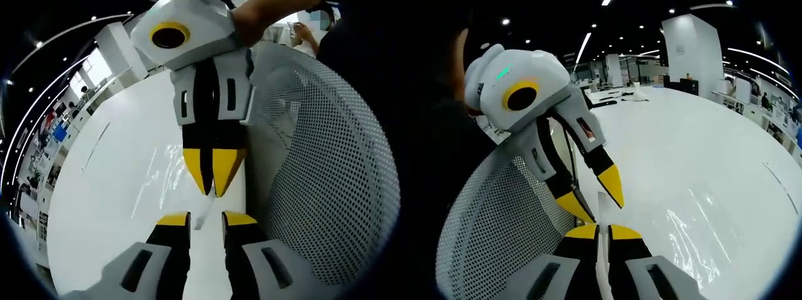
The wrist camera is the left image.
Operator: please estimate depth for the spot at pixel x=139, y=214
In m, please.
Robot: 0.206 meters.
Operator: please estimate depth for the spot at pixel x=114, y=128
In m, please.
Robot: 0.445 meters.
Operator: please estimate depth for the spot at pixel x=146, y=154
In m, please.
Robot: 0.292 meters.
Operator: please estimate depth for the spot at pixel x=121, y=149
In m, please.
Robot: 0.344 meters.
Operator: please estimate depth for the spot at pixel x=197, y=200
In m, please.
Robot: 0.196 meters.
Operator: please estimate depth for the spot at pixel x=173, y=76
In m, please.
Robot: 0.121 meters.
